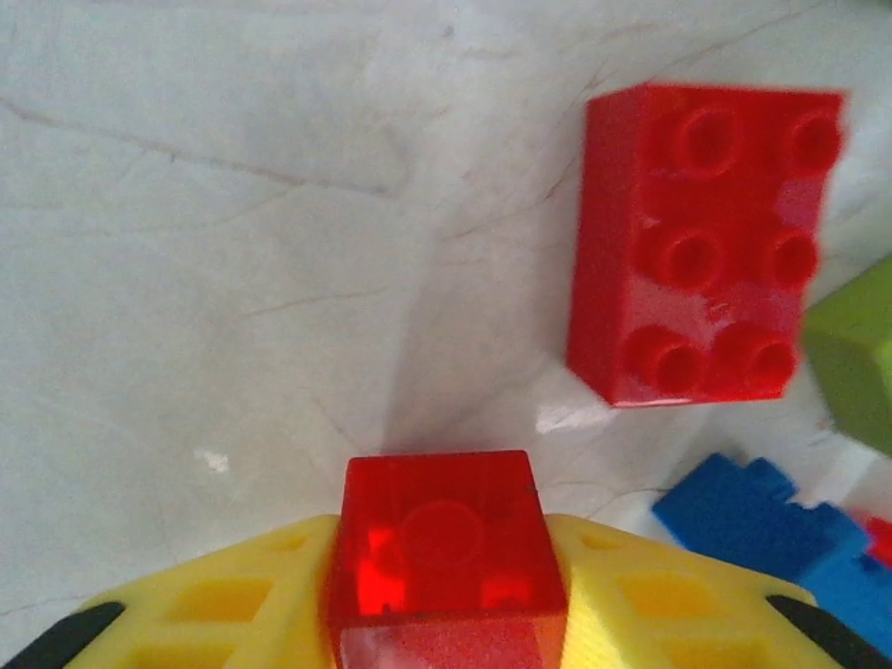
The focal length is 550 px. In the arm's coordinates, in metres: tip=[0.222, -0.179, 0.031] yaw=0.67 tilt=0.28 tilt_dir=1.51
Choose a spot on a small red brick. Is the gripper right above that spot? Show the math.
Small red brick: pixel (443, 537)
Spot straight below the gripper: (442, 543)
Gap right in the image ~ -0.002 m
Gap up in the image ~ 0.010 m
Image right, in the arm's axes = (cos(yaw), sin(yaw)) = (cos(0.67), sin(0.67)) = (0.784, 0.621)
Image up, in the arm's axes = (-sin(yaw), cos(yaw)) = (-0.621, 0.784)
Move = gap right * image right + gap up * image up = -0.002 * (0.784, 0.621) + 0.010 * (-0.621, 0.784) = (-0.008, 0.007) m
Goal = tip + move = (0.222, -0.179) + (-0.008, 0.007) = (0.214, -0.172) m
Distance to move = sqrt((-0.008)**2 + 0.007**2) = 0.011 m
Lined up (within 0.02 m)? 0.011 < 0.02, so yes
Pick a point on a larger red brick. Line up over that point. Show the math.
Larger red brick: pixel (704, 244)
Spot straight below the gripper: (442, 543)
Gap right in the image ~ 0.036 m
Gap up in the image ~ 0.050 m
Image right, in the arm's axes = (cos(yaw), sin(yaw)) = (cos(0.67), sin(0.67)) = (0.784, 0.621)
Image up, in the arm's axes = (-sin(yaw), cos(yaw)) = (-0.621, 0.784)
Move = gap right * image right + gap up * image up = 0.036 * (0.784, 0.621) + 0.050 * (-0.621, 0.784) = (-0.003, 0.062) m
Goal = tip + move = (0.222, -0.179) + (-0.003, 0.062) = (0.219, -0.117) m
Distance to move = sqrt((-0.003)**2 + 0.062**2) = 0.062 m
Lined up already (within 0.02 m)? 0.062 >= 0.02, so no
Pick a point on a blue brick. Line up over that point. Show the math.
Blue brick: pixel (760, 523)
Spot straight below the gripper: (442, 543)
Gap right in the image ~ 0.058 m
Gap up in the image ~ 0.000 m
Image right, in the arm's axes = (cos(yaw), sin(yaw)) = (cos(0.67), sin(0.67)) = (0.784, 0.621)
Image up, in the arm's axes = (-sin(yaw), cos(yaw)) = (-0.621, 0.784)
Move = gap right * image right + gap up * image up = 0.058 * (0.784, 0.621) + 0.000 * (-0.621, 0.784) = (0.045, 0.036) m
Goal = tip + move = (0.222, -0.179) + (0.045, 0.036) = (0.267, -0.143) m
Distance to move = sqrt(0.045**2 + 0.036**2) = 0.058 m
Lined up already (within 0.02 m)? 0.058 >= 0.02, so no
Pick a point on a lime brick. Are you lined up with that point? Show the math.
Lime brick: pixel (853, 370)
Spot straight below the gripper: (442, 543)
Gap right in the image ~ 0.077 m
Gap up in the image ~ 0.026 m
Image right, in the arm's axes = (cos(yaw), sin(yaw)) = (cos(0.67), sin(0.67)) = (0.784, 0.621)
Image up, in the arm's axes = (-sin(yaw), cos(yaw)) = (-0.621, 0.784)
Move = gap right * image right + gap up * image up = 0.077 * (0.784, 0.621) + 0.026 * (-0.621, 0.784) = (0.044, 0.068) m
Goal = tip + move = (0.222, -0.179) + (0.044, 0.068) = (0.266, -0.111) m
Distance to move = sqrt(0.044**2 + 0.068**2) = 0.081 m
Lined up (within 0.02 m)? 0.081 >= 0.02, so no
